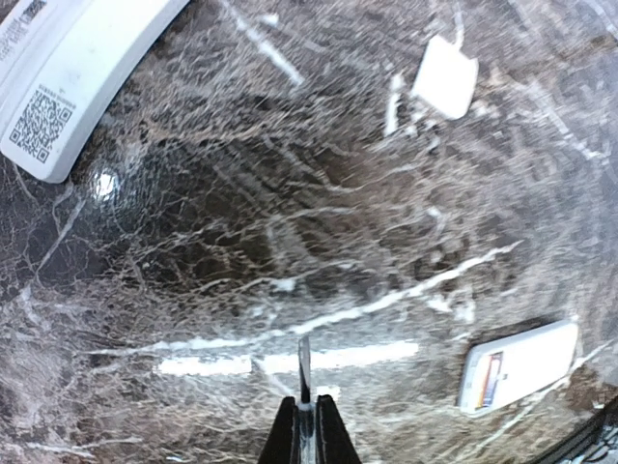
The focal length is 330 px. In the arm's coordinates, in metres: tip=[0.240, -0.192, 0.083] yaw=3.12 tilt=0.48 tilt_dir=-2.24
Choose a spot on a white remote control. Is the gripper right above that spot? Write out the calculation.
White remote control: at (70, 52)
Where the gripper would land: (265, 336)
Error right in the picture ≈ -0.093 m
Error up in the picture ≈ 0.136 m
Picture right, in the arm's axes = (cos(yaw), sin(yaw)) = (cos(3.12), sin(3.12)) = (-1.000, 0.022)
Picture up, in the arm's axes = (-sin(yaw), cos(yaw)) = (-0.022, -1.000)
Move = error right × picture right + error up × picture up = -0.093 × (-1.000, 0.022) + 0.136 × (-0.022, -1.000) = (0.090, -0.138) m
New position = tip + move = (0.240, -0.192) + (0.090, -0.138) = (0.330, -0.330) m
Distance to move = √(0.090² + (-0.138)²) = 0.165 m
Lined up (within 0.02 m)? 0.165 ≥ 0.02, so no
